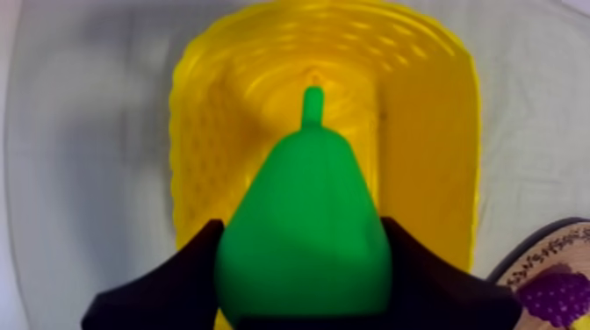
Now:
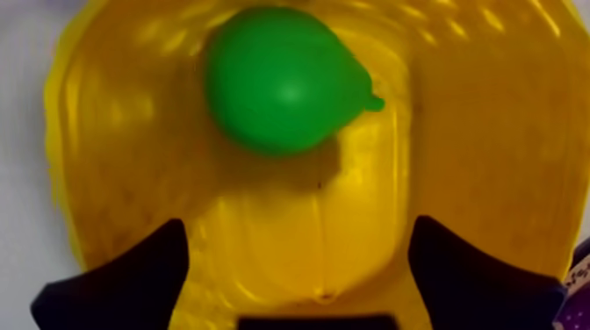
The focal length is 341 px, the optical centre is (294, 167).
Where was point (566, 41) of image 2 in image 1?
[457, 56]
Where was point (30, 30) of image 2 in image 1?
[114, 48]
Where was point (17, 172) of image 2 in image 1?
[89, 151]
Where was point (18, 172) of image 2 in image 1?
[91, 151]
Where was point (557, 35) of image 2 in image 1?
[452, 53]
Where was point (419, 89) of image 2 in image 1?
[383, 102]
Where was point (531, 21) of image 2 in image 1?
[437, 47]
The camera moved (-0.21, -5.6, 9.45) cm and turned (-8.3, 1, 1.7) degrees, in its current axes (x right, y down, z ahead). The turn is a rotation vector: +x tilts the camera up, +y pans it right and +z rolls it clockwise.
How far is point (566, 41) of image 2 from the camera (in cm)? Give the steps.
Same point in image 1: (457, 56)
Lens distortion: too large to triangulate
Depth by eye ≈ 9.1 cm
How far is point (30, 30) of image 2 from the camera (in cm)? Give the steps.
Same point in image 1: (114, 48)
Lens distortion: too large to triangulate
Depth by eye ≈ 16.8 cm
